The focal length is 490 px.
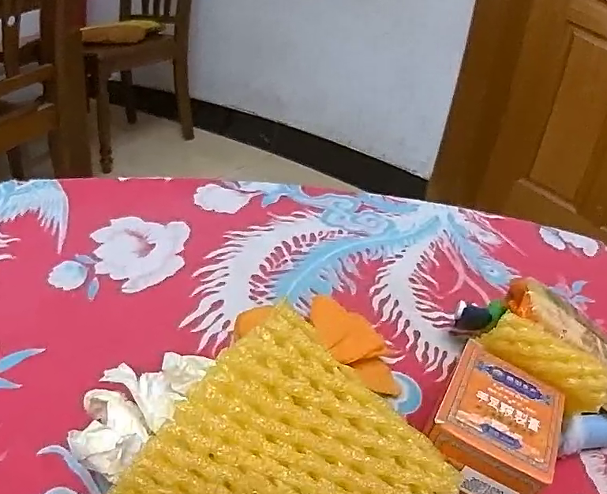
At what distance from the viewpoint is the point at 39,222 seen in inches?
11.19

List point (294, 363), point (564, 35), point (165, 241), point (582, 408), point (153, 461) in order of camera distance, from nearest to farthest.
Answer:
point (153, 461) < point (294, 363) < point (582, 408) < point (165, 241) < point (564, 35)

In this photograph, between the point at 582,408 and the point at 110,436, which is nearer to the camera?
the point at 110,436

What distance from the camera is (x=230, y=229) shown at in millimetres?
297

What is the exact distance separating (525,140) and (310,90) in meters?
0.710

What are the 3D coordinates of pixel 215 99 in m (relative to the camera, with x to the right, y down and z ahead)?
(-0.323, -0.588, 1.826)

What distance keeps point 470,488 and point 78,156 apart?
4.491 ft

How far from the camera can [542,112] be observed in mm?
1372

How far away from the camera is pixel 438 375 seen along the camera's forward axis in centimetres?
22.0

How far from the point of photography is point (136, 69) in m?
1.935

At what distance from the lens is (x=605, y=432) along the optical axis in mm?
187

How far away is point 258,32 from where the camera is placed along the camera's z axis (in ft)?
5.255

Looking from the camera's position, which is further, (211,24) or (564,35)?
(211,24)

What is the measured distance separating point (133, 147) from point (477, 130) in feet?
3.898

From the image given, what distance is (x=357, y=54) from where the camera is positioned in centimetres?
145.5

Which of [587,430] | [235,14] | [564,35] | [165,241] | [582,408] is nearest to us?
[582,408]

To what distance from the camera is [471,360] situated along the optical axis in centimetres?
16.7

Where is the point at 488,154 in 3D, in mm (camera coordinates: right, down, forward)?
(598, -329, 1512)

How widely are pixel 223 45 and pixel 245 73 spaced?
0.140m

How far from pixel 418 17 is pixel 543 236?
1.147 meters

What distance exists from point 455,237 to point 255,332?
9.34 inches

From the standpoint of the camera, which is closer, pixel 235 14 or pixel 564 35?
pixel 564 35

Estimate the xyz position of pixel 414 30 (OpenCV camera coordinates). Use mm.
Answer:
(324, -654, 1320)
